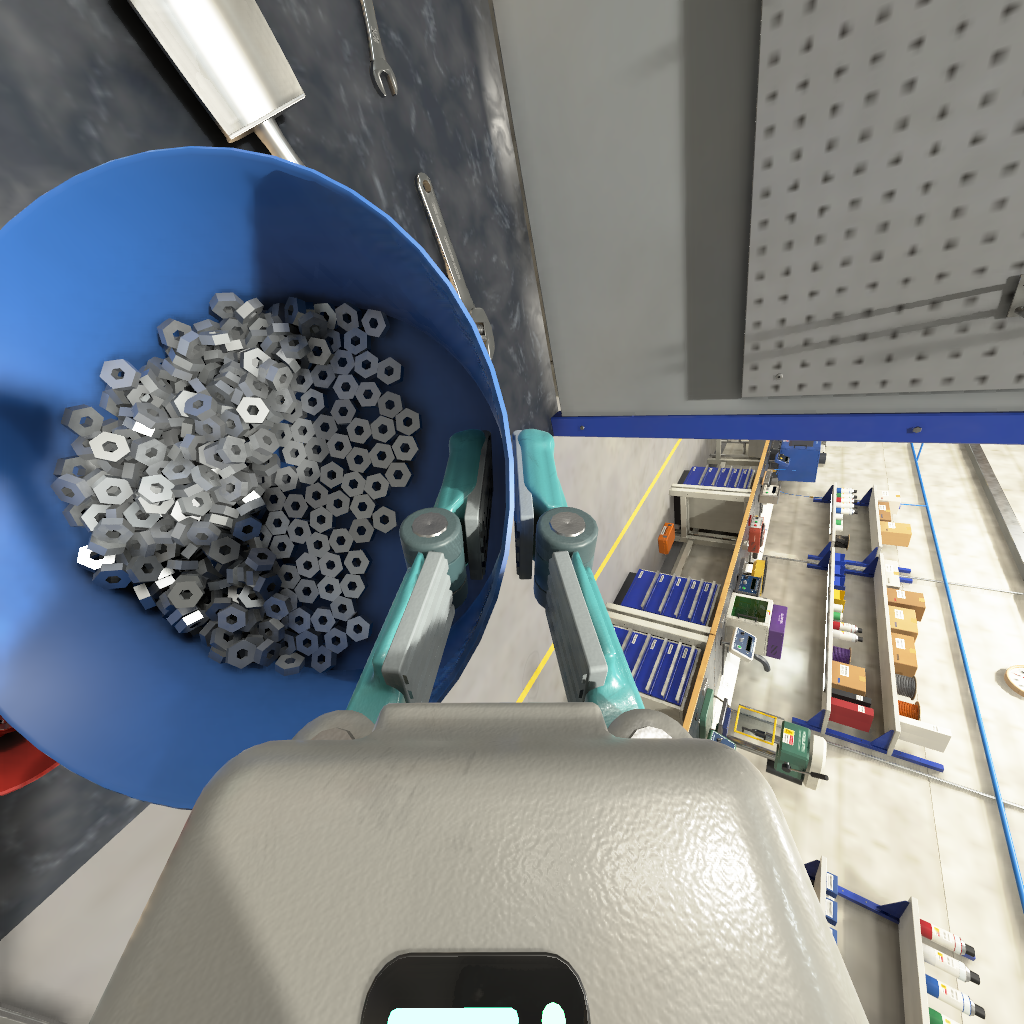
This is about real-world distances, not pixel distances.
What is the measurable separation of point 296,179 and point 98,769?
16.5cm

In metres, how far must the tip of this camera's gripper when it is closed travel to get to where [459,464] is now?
0.02

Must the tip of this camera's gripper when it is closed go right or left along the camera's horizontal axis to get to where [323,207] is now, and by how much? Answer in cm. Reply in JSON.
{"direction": "left", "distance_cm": 4.7}

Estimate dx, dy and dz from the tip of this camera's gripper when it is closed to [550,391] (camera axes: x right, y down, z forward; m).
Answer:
(0.070, -0.200, 0.603)

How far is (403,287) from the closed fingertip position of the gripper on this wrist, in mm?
71

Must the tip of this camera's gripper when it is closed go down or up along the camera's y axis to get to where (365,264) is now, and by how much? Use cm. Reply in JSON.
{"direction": "up", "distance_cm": 7.1}

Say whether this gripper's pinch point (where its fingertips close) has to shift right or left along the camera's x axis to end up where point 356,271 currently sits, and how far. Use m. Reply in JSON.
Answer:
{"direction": "left", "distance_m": 0.049}

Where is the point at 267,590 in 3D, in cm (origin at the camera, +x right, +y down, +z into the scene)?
(-10.1, 3.3, 17.7)

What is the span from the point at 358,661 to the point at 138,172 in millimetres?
170

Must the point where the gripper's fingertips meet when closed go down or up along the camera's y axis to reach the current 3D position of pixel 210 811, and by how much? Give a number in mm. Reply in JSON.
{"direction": "down", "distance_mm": 42}

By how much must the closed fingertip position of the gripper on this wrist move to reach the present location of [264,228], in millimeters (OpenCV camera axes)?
(-73, -79, -5)

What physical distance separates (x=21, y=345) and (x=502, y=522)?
0.531 ft

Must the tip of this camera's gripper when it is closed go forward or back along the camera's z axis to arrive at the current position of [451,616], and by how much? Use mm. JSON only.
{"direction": "back", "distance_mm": 29}

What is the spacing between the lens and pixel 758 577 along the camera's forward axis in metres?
3.68

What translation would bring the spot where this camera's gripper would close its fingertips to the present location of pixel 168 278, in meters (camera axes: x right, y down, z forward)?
(-0.112, -0.070, 0.007)

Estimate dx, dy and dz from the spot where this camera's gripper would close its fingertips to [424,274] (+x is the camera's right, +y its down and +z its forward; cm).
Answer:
(-1.9, -5.3, -2.7)

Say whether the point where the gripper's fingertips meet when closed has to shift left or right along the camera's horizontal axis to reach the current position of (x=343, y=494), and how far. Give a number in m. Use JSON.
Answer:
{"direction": "left", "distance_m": 0.067}

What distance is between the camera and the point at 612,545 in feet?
11.44

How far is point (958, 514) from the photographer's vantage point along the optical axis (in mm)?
4577

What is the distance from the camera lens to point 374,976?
3.8 cm
